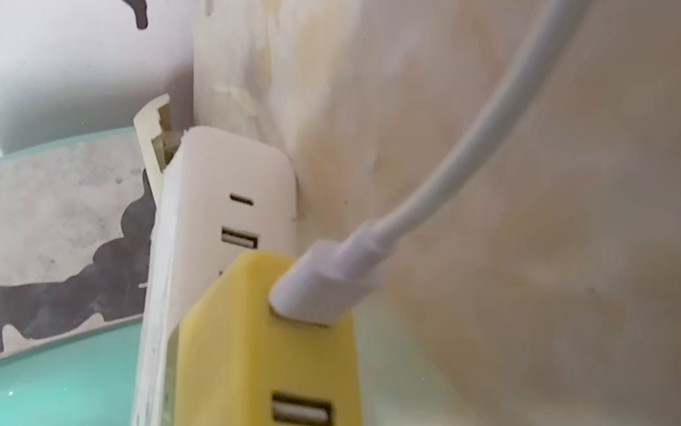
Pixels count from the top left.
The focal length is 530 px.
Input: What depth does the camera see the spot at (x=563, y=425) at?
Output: Close to 9.4 cm.
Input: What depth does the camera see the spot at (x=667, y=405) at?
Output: Close to 7.8 cm.
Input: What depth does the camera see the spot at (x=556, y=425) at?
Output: Close to 9.6 cm.
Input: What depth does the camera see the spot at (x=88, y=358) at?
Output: Close to 23.2 cm.
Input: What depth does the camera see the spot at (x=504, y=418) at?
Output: Close to 10.8 cm.
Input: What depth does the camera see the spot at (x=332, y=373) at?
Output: Close to 8.6 cm.
